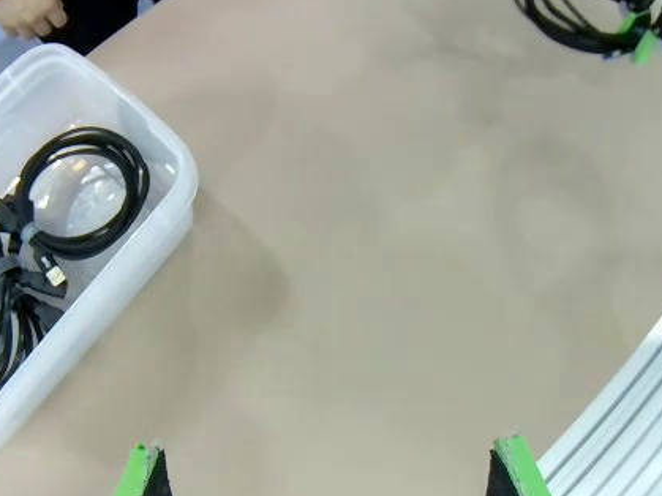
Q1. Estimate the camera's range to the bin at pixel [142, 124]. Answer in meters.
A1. That's 0.416 m.

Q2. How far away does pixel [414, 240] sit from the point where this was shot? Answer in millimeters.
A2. I'd estimate 511 mm.

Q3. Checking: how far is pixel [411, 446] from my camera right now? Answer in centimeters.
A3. About 46.2 cm from the camera.

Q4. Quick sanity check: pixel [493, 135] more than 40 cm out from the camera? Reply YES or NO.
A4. YES

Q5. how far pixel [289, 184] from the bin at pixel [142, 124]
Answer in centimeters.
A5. 15.3 cm or so.

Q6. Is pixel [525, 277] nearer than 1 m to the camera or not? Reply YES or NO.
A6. YES

